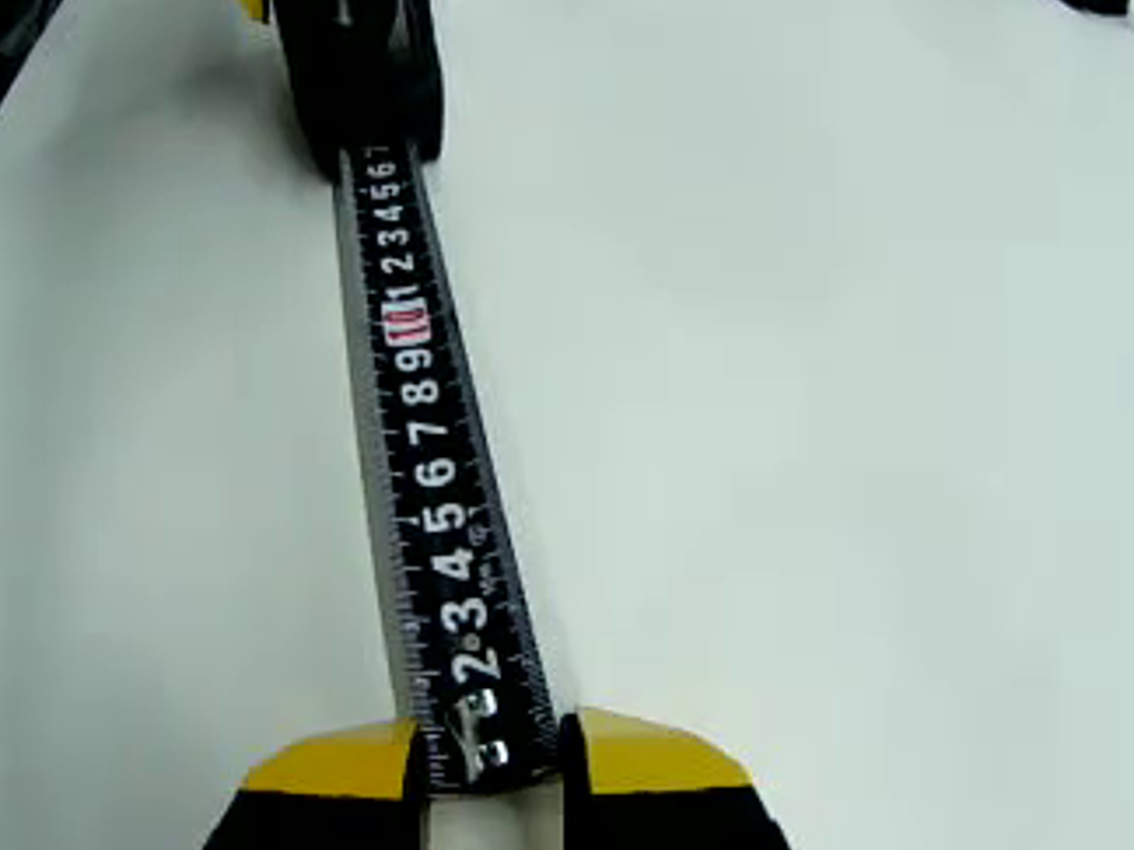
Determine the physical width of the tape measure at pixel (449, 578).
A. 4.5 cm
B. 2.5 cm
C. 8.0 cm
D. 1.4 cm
B

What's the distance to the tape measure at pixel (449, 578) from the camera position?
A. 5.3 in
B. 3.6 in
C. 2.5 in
A

